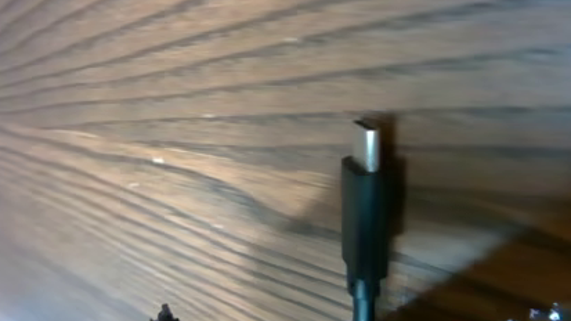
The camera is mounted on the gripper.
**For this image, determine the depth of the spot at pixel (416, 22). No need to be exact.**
7 centimetres

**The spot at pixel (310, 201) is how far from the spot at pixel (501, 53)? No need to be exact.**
5 centimetres

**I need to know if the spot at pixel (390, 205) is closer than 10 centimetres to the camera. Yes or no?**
yes

